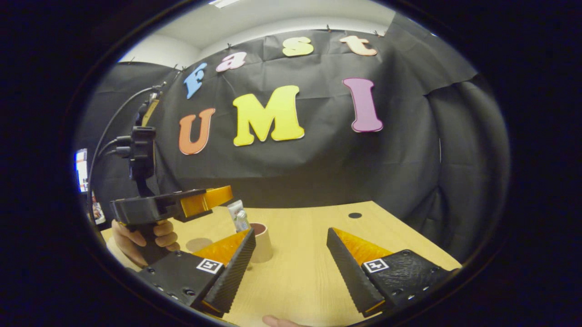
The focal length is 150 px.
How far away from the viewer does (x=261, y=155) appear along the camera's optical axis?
26.32 inches

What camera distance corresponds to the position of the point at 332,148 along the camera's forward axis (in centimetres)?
60.2

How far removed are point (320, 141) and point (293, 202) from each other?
13.56 inches

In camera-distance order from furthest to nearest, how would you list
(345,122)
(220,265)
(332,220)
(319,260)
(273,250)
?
1. (345,122)
2. (332,220)
3. (273,250)
4. (319,260)
5. (220,265)

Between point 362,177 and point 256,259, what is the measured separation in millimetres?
555

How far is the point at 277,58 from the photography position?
66.4 centimetres

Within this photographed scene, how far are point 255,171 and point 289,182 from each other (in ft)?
0.57

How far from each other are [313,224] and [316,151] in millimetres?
341

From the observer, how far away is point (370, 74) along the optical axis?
513mm

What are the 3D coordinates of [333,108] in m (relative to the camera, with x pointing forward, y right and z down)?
(0.585, 0.182, -0.299)

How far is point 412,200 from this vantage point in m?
0.53

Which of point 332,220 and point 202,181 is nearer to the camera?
point 332,220

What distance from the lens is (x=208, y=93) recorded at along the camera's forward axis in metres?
0.74

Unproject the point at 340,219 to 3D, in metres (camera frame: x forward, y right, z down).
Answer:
(0.488, 0.178, 0.221)

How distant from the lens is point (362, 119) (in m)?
0.54

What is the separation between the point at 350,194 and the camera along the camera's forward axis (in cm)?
62.9

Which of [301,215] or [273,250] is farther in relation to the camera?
[301,215]
